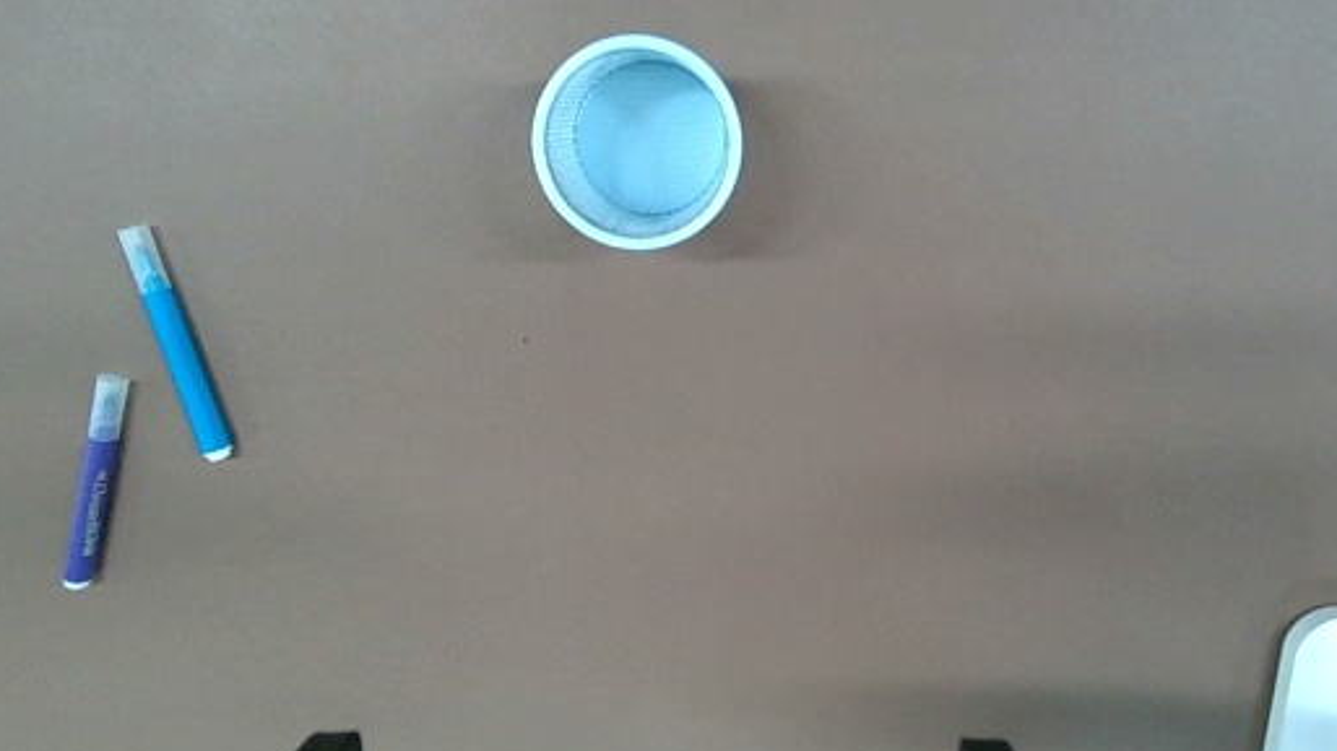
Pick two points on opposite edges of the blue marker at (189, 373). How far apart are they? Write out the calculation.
True span ≈ 13.2 cm
Edges: (133, 227), (222, 458)
Apparent span = √((222 − 133)² + (458 − 227)²) = 248 px
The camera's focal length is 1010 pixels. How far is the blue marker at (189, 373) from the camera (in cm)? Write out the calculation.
Depth = focal length × true span ÷ apparent span = 1010 × 13.2 ÷ 248 = 53.8 cm
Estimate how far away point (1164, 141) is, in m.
0.526
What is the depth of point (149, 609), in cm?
59.3
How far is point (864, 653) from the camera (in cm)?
60.4
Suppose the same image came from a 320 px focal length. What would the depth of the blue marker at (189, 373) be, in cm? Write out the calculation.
Depth = focal length × true span ÷ apparent span = 320 × 13.2 ÷ 248 = 17.0 cm
